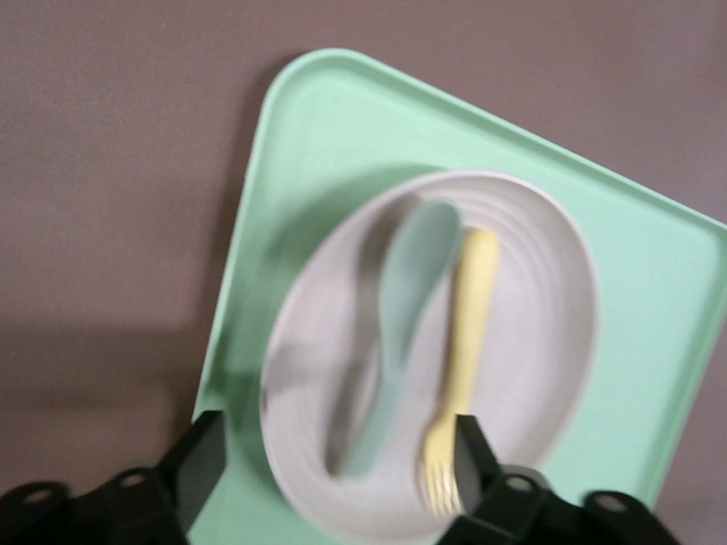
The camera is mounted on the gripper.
For point (282, 149) and point (667, 299), which is farther from the camera?

Point (667, 299).

Is it more than 80 centimeters from the camera to point (646, 325)? Return a boolean.

False

Depth-wise, which is further back, point (276, 133) or point (549, 17)?

Point (549, 17).

please estimate depth for point (327, 317)

19.5 centimeters.

